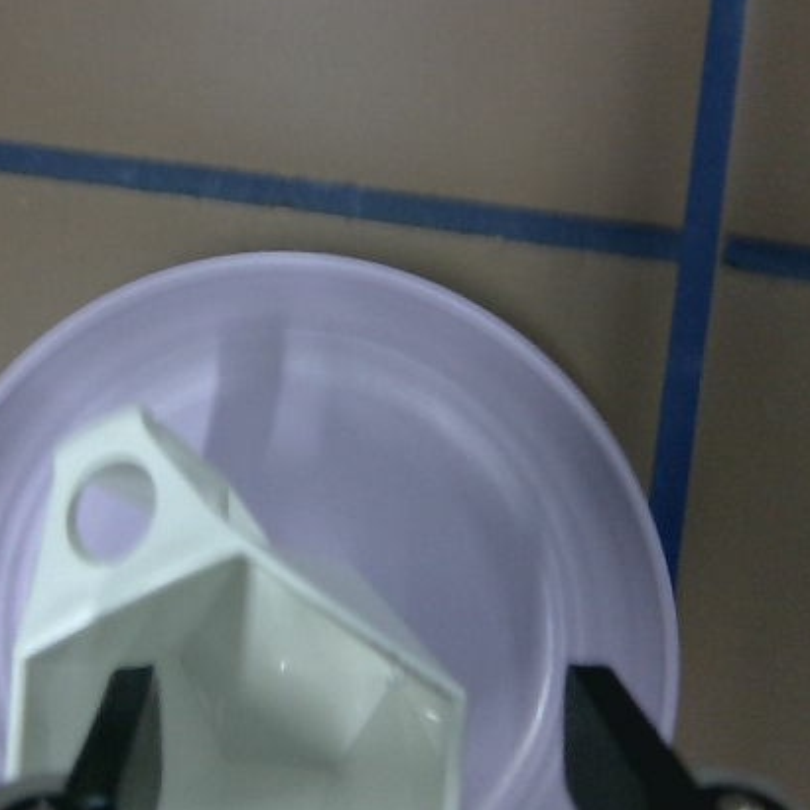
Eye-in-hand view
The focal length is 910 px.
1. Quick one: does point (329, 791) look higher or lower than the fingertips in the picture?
lower
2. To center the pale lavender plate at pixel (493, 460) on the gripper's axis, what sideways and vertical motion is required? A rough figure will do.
4 centimeters to the right / 2 centimeters up
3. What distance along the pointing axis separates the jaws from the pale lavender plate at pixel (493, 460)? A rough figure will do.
roughly 9 centimeters
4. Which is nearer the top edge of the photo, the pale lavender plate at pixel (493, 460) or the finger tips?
the pale lavender plate at pixel (493, 460)
